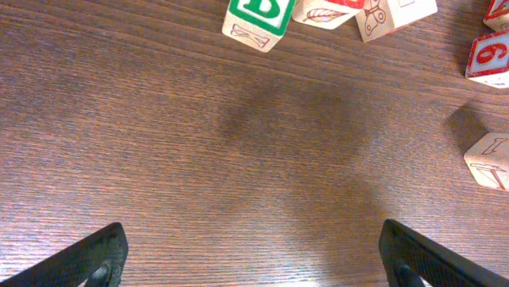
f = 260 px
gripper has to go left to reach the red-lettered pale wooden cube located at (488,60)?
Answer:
No
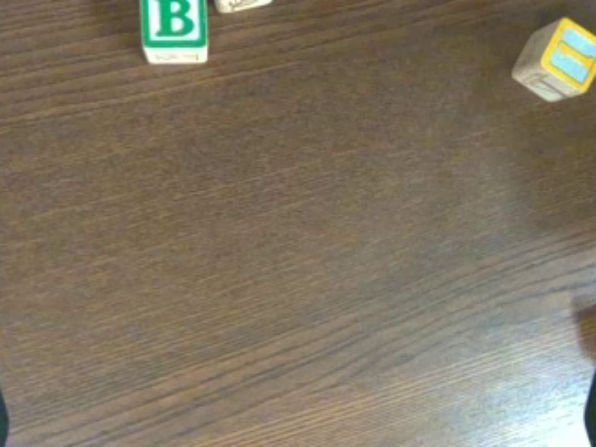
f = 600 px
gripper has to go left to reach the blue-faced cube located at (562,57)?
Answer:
No
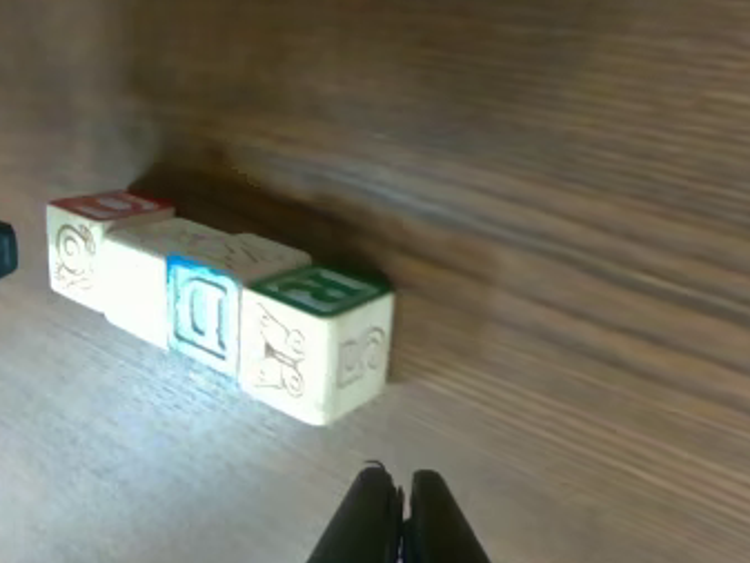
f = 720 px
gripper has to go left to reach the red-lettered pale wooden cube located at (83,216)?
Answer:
Yes
